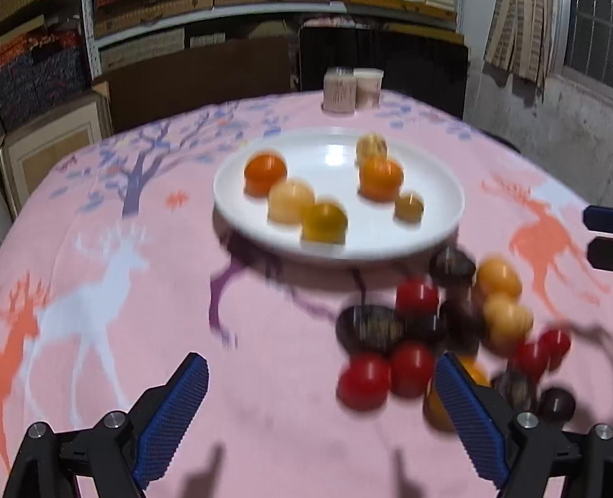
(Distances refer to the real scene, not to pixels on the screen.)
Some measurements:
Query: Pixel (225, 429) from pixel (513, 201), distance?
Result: 16.2 inches.
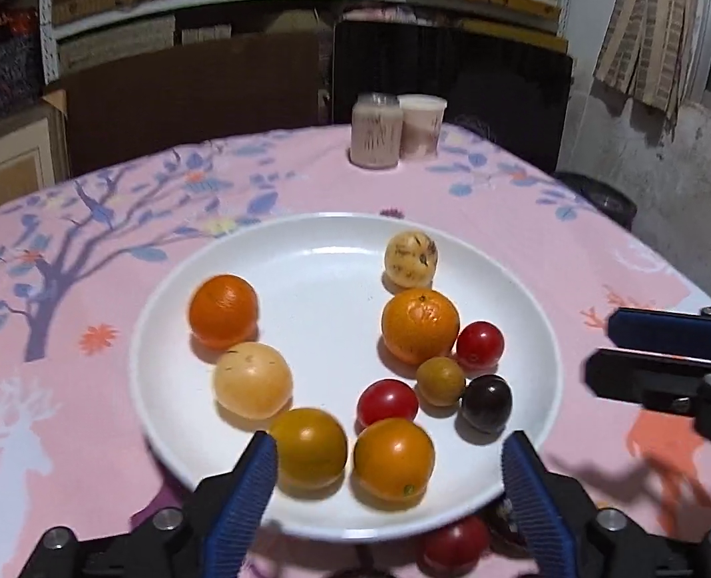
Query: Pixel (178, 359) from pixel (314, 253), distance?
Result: 5.5 inches.
